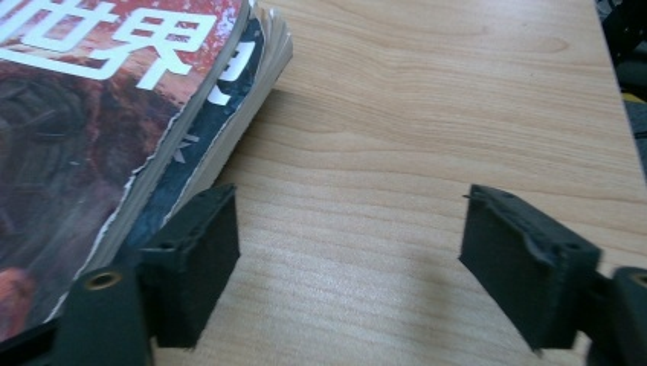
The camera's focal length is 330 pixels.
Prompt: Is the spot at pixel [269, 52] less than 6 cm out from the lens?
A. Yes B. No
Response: B

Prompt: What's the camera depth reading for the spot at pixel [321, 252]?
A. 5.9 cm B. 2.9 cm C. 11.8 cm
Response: C

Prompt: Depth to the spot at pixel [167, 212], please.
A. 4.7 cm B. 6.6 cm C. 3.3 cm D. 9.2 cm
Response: D

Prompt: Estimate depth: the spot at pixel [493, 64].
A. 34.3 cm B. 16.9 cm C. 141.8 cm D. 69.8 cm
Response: B

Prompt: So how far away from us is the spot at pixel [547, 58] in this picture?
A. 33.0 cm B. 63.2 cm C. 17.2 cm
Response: C

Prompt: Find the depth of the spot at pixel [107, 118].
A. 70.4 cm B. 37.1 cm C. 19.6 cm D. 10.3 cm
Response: D

